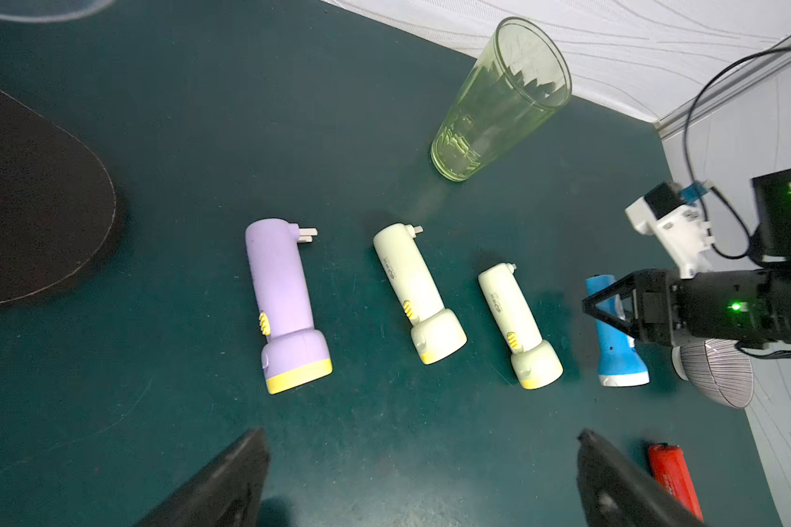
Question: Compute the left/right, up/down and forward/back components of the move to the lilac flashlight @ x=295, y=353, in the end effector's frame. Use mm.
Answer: 89 millimetres to the left, then 58 millimetres down, then 109 millimetres forward

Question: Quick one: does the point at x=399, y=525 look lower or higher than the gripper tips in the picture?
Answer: Lower

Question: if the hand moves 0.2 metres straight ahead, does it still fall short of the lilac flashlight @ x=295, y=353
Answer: No

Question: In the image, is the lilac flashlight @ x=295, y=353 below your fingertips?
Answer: No

